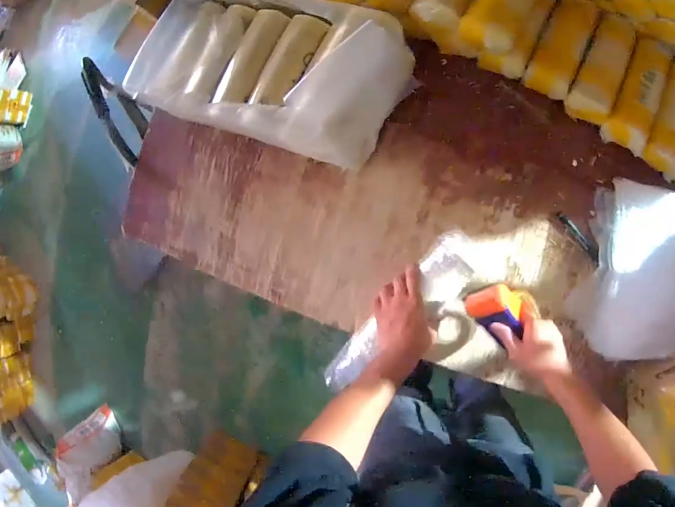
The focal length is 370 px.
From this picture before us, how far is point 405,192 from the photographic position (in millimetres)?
672

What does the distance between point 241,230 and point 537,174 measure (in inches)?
23.64

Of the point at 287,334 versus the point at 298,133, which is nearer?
the point at 298,133

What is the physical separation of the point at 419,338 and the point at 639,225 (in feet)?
1.548

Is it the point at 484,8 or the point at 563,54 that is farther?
the point at 563,54

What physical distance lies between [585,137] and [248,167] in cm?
68.6

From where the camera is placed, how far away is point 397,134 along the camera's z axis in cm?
67.3

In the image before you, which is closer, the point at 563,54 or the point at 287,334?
the point at 563,54

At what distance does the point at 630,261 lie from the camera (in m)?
0.522

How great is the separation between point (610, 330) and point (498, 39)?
1.901 ft

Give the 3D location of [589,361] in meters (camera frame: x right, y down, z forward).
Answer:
(0.523, 0.226, 0.626)

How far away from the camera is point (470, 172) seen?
64.4cm

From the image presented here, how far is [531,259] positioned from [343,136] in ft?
1.356

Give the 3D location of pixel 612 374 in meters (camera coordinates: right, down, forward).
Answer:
(0.585, 0.262, 0.611)

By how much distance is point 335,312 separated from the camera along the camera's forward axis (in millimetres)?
740

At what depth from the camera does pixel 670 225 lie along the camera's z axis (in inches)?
19.89

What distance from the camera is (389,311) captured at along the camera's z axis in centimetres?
58.5

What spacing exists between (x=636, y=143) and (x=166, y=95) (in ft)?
3.054

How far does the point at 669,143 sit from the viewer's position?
48.5 centimetres

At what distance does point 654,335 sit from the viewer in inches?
20.89

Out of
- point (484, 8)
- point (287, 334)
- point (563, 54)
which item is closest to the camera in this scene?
point (484, 8)

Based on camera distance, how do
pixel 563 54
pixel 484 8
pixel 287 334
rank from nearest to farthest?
pixel 484 8 → pixel 563 54 → pixel 287 334

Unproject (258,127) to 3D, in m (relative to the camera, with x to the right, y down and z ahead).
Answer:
(-0.139, -0.208, 0.587)
